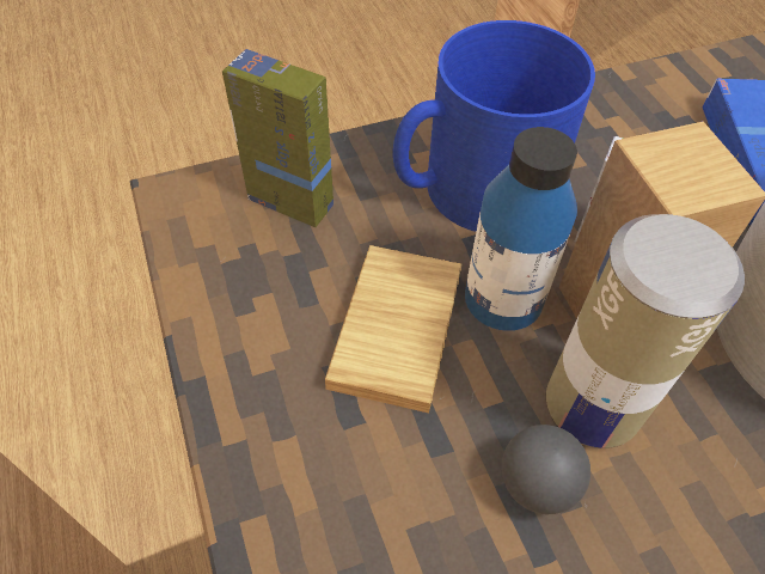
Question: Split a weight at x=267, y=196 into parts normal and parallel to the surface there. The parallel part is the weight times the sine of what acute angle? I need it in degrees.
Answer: Roughly 90 degrees.

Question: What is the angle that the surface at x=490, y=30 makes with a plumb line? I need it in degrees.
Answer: Roughly 1 degree.

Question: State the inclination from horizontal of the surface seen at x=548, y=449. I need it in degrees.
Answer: Roughly 9 degrees.

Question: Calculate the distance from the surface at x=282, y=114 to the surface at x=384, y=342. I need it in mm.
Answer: Roughly 141mm.

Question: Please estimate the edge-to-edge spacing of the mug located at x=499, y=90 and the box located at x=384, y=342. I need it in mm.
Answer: Roughly 39mm.

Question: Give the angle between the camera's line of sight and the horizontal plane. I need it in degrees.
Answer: Roughly 54 degrees.

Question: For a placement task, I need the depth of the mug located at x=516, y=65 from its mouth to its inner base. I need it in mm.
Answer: Roughly 95mm.

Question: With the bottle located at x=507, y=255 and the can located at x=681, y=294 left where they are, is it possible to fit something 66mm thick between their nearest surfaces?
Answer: No.

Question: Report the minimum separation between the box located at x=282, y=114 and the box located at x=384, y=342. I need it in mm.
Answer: Roughly 43mm.

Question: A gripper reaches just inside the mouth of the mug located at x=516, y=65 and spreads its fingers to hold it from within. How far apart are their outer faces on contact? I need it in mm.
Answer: Roughly 86mm.

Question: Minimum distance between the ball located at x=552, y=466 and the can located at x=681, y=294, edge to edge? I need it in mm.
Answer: Roughly 10mm.

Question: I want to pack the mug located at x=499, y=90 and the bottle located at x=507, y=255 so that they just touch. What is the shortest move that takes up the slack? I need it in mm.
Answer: Roughly 26mm.

